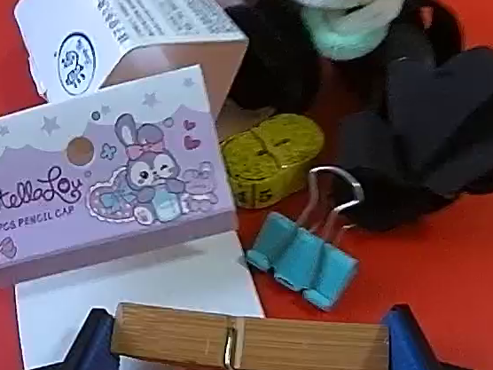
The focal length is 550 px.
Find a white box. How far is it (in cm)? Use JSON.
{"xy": [105, 11], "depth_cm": 12.9}
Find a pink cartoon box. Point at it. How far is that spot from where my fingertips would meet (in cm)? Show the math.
Where the fingertips would meet: at (249, 337), depth: about 12.9 cm
Pink cartoon box: at (114, 172), depth: about 12.3 cm
Ahead = object depth - fingertip depth = 12.3 - 12.9 = -0.6 cm
Right of the fingertips: about -3.1 cm
Down from the fingertips: about -4.0 cm
Distance = sqrt(ahead^2 + right^2 + down^2) = sqrt((-0.6)^2 + (-3.1)^2 + (-4.0)^2) = 5.1 cm
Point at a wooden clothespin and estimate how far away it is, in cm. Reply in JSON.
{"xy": [332, 356], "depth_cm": 11.2}
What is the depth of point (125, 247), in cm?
12.6
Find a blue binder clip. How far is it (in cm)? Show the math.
Position in the image: (297, 252)
Edges: (285, 286), (353, 177)
Apparent span = sqrt((353 - 285)^2 + (286 - 177)^2) = 128 px
Physical span: about 3.2 cm
Distance = focal length * physical span / apparent span = 550 * 3.2 / 128 = 13.8 cm
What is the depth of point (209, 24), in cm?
13.7
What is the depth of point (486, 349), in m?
0.128
